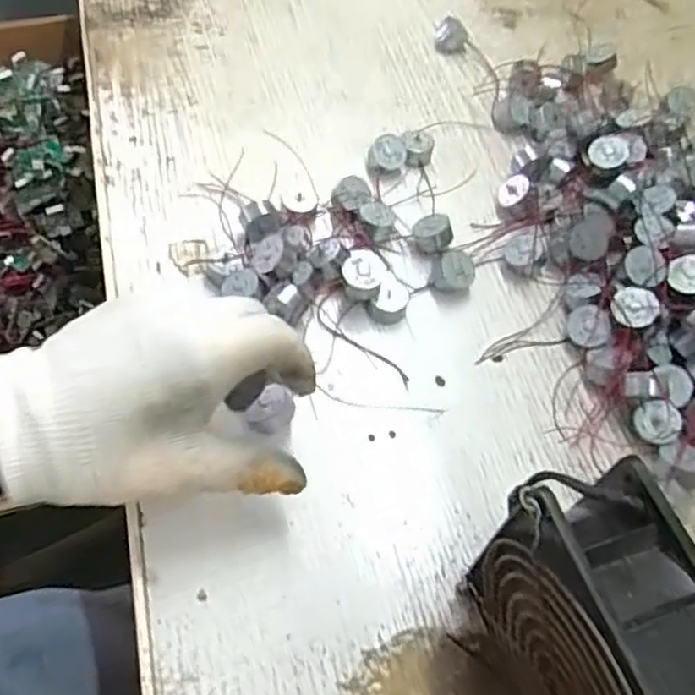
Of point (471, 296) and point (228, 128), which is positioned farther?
point (228, 128)

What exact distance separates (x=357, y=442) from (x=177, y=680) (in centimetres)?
13.8

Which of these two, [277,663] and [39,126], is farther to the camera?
[39,126]

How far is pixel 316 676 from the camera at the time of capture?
0.293 metres

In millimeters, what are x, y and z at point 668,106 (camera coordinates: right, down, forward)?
(239, -180, 497)

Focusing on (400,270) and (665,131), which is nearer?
(400,270)

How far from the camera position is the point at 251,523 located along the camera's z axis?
0.328 metres

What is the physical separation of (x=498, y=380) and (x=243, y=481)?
0.535 feet

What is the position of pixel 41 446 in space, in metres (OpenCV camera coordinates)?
(-0.118, 0.038, 0.258)

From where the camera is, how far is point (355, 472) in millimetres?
345

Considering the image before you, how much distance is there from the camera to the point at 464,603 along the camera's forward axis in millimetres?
314

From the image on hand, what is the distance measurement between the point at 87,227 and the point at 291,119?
0.192m

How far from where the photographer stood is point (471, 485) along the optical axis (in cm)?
34.7

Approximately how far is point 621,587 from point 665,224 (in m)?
0.261

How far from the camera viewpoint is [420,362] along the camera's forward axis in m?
0.382

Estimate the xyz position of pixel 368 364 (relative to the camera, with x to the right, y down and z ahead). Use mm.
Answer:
(12, 10, 377)

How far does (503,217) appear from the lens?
1.463 ft

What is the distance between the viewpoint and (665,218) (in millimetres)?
400

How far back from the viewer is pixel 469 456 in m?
0.355

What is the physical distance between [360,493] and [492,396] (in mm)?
95

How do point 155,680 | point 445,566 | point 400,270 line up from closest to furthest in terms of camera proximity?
point 155,680, point 445,566, point 400,270

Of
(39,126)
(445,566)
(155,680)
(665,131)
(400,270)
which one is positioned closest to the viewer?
(155,680)

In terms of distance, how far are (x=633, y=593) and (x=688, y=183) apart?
302mm
